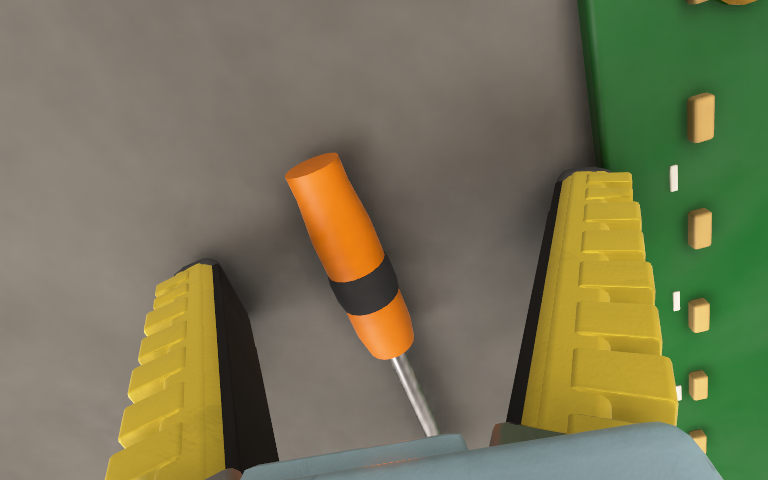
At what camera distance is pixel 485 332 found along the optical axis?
6.24 inches

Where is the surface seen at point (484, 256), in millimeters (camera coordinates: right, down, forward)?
(34, 6, 143)

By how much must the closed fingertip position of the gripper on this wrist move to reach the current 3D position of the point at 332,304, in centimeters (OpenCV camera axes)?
(-2.0, 1.9, 1.3)

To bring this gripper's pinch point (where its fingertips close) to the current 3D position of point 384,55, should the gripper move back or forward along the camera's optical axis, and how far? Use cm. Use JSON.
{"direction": "back", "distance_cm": 2.7}

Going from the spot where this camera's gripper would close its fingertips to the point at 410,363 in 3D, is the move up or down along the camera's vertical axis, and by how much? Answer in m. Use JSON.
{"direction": "down", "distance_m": 0.040}

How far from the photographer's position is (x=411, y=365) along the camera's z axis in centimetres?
15.4

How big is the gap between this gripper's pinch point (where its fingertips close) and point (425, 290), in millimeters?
21

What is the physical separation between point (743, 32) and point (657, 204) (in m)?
0.046

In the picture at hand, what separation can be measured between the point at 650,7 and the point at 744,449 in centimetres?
18.2

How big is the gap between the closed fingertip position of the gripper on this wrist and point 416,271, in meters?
0.013

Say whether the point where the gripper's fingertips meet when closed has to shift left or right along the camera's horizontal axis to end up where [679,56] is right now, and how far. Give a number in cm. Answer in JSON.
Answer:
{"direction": "right", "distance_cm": 7.2}

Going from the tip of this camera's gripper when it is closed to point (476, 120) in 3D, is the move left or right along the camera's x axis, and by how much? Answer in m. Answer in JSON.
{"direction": "right", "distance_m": 0.025}

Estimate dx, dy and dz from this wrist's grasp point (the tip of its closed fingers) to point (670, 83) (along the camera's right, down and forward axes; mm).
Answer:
(72, -44, -32)

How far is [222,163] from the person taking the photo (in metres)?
0.128

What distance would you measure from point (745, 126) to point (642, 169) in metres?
0.027

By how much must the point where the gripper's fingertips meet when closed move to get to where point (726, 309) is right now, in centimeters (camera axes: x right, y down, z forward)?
(11.3, 1.9, 0.2)

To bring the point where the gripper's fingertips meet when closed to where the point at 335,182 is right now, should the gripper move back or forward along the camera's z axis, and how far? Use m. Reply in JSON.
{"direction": "back", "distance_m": 0.025}

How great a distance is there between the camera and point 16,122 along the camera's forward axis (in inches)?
4.84

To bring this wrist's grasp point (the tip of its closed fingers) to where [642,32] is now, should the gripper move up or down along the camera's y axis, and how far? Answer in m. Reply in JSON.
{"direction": "up", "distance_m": 0.055}

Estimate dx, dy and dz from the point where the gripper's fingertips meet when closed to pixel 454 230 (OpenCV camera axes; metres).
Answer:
(0.022, -0.007, -0.002)
